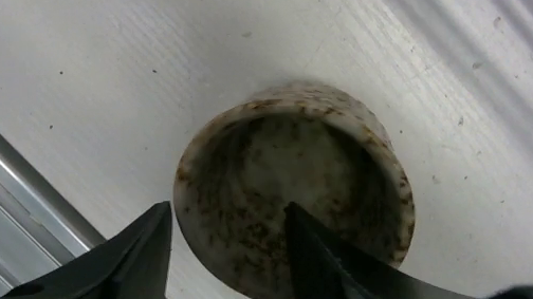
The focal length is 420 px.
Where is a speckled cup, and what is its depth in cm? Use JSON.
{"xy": [302, 143], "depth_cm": 15.4}
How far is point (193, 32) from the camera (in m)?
0.15
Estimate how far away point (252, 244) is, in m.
0.15
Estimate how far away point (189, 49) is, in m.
0.16
